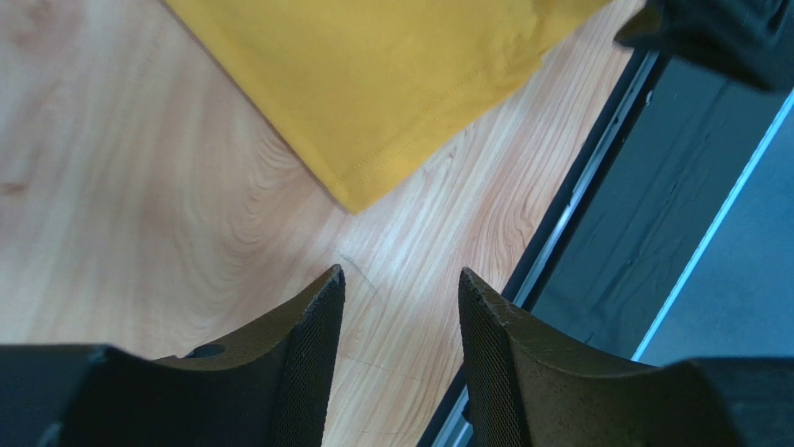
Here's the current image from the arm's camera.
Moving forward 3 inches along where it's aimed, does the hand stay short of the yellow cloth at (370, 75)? yes
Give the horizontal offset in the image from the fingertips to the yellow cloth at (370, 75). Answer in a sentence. The lateral move that lines the hand up with the yellow cloth at (370, 75) is 0.6 inches left.
